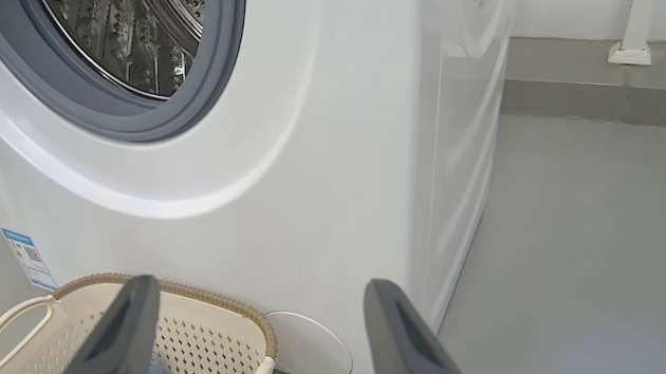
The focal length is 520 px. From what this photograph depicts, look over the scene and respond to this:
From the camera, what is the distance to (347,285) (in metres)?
0.449

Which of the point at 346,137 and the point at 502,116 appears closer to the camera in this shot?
the point at 346,137

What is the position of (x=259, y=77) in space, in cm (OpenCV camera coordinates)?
(-5.5, -8.2, 38.8)

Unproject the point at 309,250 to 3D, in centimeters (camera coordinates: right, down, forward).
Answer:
(-2.1, 5.5, 44.4)

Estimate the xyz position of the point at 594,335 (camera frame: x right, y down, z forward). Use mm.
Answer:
(287, 166, 620)

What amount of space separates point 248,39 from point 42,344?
1.318 feet

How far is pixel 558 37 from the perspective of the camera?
3.646ft

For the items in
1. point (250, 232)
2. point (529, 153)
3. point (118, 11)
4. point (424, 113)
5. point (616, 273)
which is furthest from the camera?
point (529, 153)

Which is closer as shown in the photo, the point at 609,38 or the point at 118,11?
the point at 118,11

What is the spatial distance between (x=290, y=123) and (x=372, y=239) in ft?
0.360

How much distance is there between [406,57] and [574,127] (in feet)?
2.704

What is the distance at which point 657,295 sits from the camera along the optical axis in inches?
26.24

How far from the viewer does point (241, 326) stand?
514 mm

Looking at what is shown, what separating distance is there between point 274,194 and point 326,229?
0.167ft

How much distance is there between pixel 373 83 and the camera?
34.0cm

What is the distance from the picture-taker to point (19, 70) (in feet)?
1.577

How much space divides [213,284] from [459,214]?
26.8 cm

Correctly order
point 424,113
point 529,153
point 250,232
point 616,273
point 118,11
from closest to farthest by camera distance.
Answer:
point 424,113 → point 250,232 → point 118,11 → point 616,273 → point 529,153

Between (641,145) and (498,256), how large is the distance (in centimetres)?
40.1

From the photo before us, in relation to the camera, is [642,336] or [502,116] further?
[502,116]

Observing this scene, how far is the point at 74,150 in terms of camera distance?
20.47 inches

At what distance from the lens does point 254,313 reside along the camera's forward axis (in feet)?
1.621

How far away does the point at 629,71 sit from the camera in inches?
40.17
